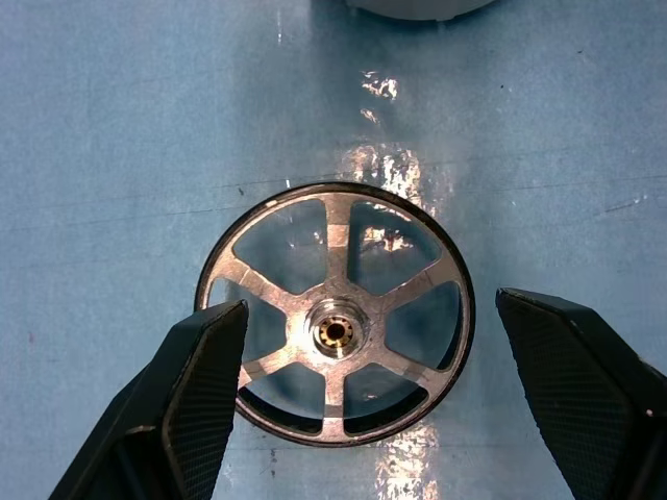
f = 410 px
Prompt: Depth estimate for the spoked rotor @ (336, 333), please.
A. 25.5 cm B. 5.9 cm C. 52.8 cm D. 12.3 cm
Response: D

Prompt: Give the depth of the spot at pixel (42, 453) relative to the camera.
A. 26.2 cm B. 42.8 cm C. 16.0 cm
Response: C

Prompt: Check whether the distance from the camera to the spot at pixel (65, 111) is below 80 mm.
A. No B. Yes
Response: A

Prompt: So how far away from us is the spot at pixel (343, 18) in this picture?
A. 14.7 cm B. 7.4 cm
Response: A

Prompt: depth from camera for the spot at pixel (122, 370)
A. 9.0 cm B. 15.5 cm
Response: B

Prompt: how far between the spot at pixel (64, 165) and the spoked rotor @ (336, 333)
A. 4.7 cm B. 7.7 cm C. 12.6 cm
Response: C

